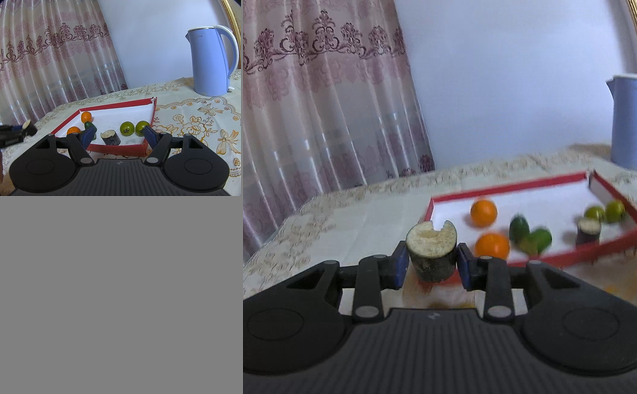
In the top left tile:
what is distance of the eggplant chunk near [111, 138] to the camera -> 22.4 centimeters
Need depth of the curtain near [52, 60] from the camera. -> 80.7 centimeters
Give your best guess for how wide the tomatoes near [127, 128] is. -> 3.5 centimeters
